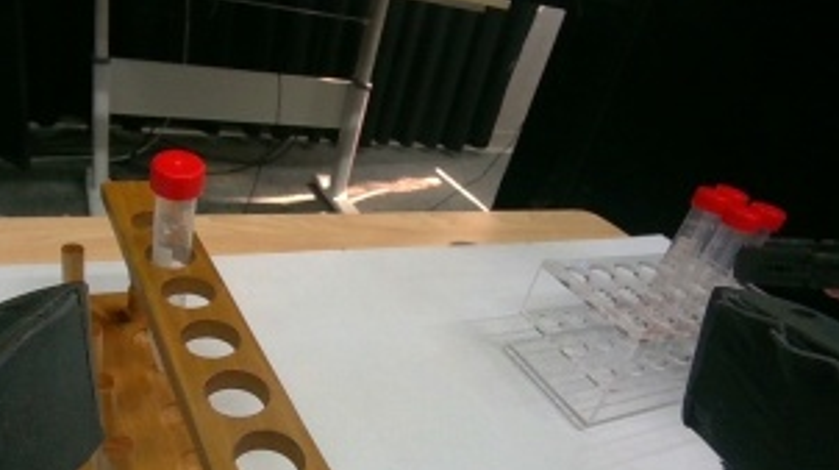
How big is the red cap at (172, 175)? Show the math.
Physical size ≈ 2.0 cm
Endpoints: (151, 175), (204, 175)
Size in the image = 204 - 151 = 53 px
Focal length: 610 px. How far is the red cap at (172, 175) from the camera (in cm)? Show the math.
Depth = focal length * physical size / size in the image = 610 * 2.0 / 53 = 23.0 cm
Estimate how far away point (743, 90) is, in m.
1.120
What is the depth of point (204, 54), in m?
1.978
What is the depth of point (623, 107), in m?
1.418
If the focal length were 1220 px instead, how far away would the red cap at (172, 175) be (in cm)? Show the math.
Depth = focal length * physical size / size in the image = 1220 * 2.0 / 53 = 46.0 cm
